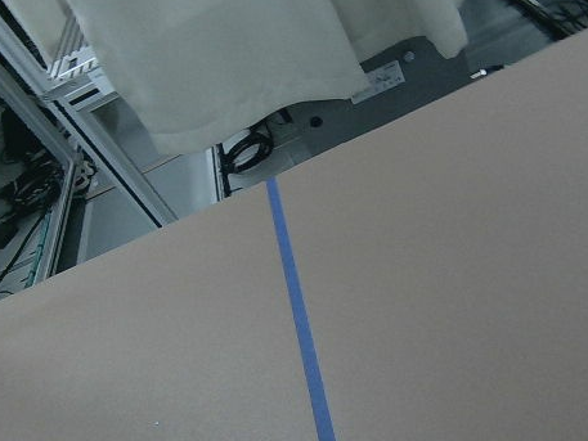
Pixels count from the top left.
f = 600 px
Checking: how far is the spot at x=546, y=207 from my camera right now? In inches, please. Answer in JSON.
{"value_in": 16.8}

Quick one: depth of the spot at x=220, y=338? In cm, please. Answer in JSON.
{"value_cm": 46.2}

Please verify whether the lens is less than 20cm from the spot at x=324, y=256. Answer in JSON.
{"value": false}

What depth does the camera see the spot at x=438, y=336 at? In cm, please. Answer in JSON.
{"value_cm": 38.5}

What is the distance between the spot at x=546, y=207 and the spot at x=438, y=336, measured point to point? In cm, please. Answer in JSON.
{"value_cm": 12.7}

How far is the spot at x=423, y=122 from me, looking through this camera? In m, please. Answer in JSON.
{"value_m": 0.560}

